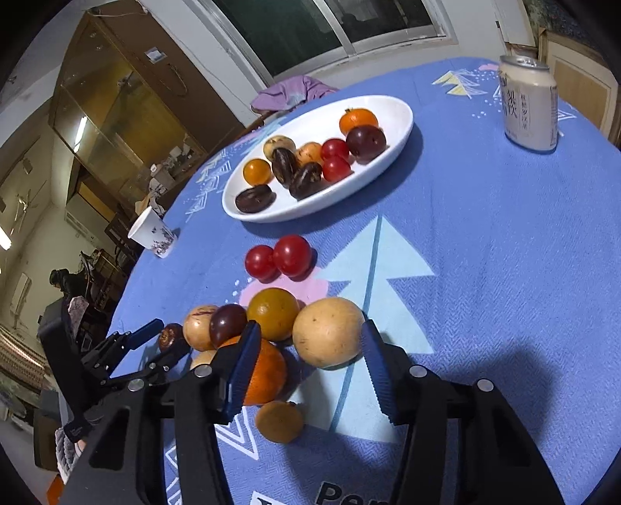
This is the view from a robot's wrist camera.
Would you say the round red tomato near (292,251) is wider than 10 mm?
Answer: Yes
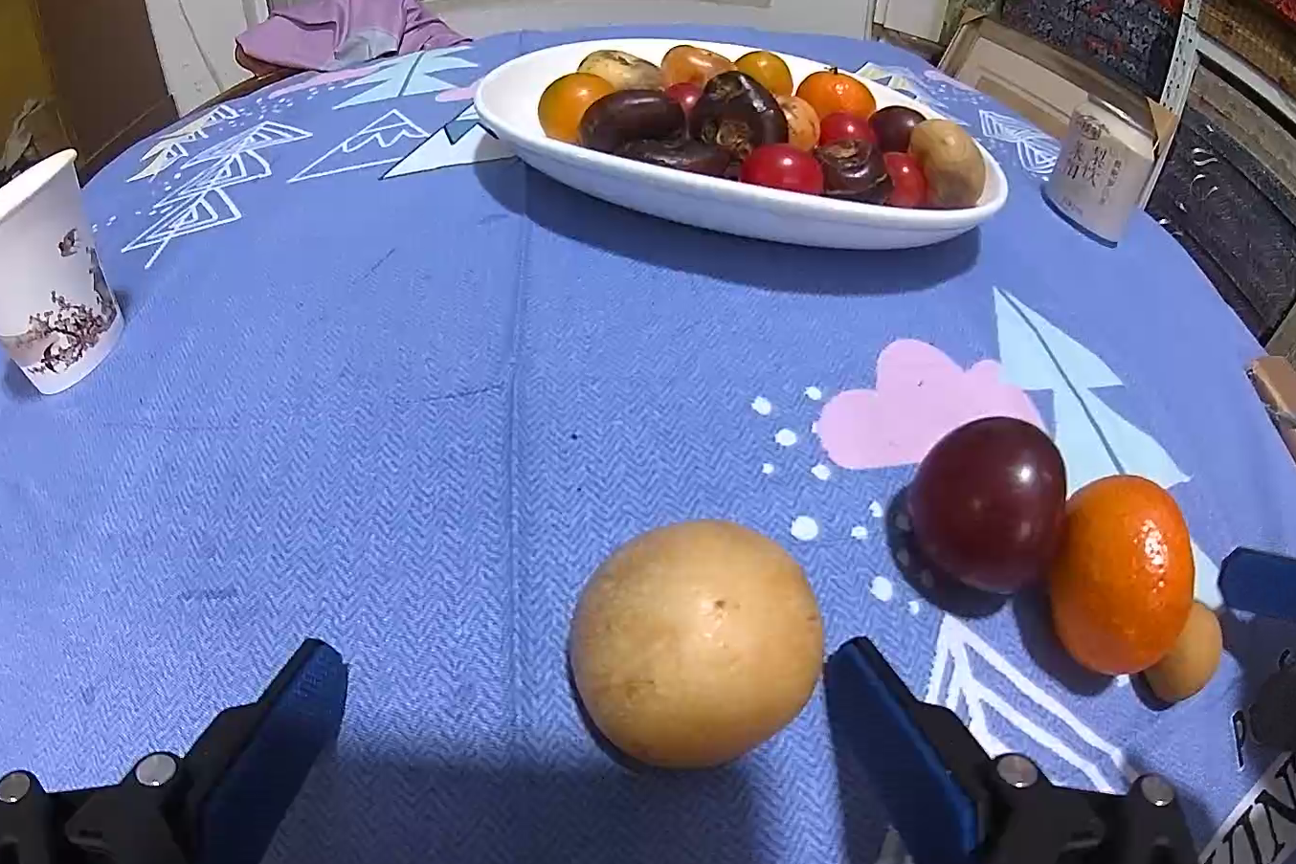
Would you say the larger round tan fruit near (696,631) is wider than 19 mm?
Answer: Yes
